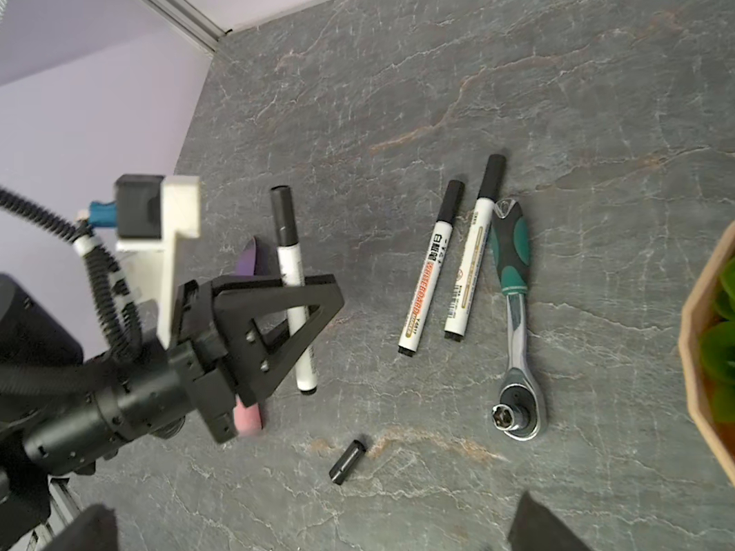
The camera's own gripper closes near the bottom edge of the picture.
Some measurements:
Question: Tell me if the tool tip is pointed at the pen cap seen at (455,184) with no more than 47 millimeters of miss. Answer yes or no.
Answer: no

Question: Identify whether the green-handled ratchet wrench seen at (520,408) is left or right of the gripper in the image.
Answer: right

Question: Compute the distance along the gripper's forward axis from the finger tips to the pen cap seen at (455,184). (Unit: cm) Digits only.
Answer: 29.9

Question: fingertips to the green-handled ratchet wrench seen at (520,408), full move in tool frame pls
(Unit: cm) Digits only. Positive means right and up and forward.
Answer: (12.7, -11.0, 15.7)

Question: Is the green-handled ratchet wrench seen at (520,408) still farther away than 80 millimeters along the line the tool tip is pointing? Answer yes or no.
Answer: yes

